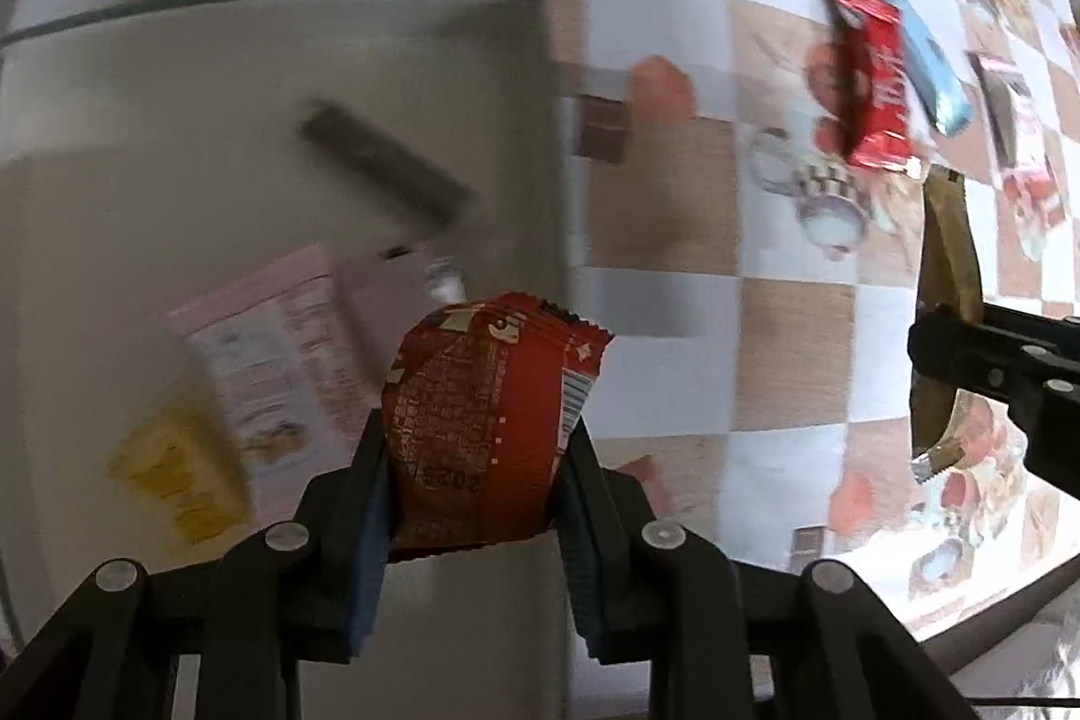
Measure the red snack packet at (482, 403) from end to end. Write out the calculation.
Actual size ≈ 5.4 cm
Endpoints: (430, 550), (522, 293)
Apparent size = sqrt((522 - 430)^2 + (550 - 293)^2) = 273 px
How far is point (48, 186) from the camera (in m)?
0.19
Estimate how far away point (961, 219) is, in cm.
12.8
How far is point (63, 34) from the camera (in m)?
0.17
